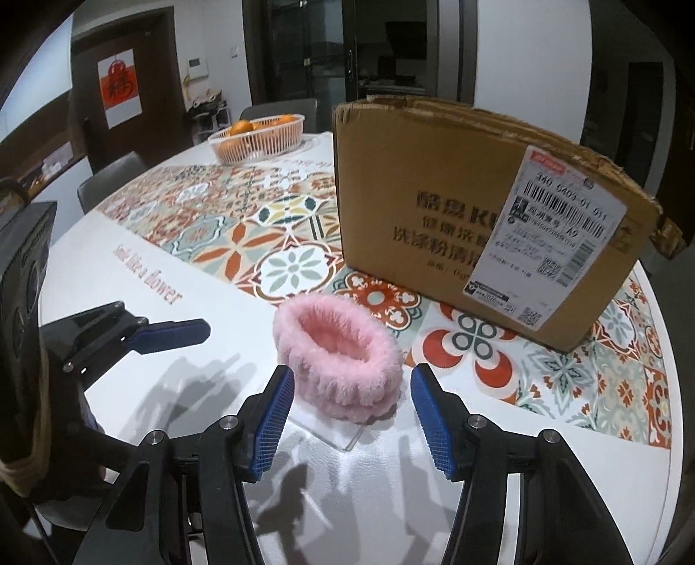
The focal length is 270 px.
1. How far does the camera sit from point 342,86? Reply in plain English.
In this image, the depth of point 342,86 is roughly 154.9 centimeters.
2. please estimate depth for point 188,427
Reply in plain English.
Point 188,427 has a depth from the camera of 15.1 centimeters.
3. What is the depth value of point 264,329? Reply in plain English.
The z-distance from the camera to point 264,329 is 21.2 centimeters.
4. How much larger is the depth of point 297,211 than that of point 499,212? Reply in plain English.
Relative to the camera, point 297,211 is deeper than point 499,212 by 20.2 centimeters.
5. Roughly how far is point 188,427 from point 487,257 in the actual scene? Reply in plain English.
The 3D distance between point 188,427 and point 487,257 comes to 24.4 centimeters.
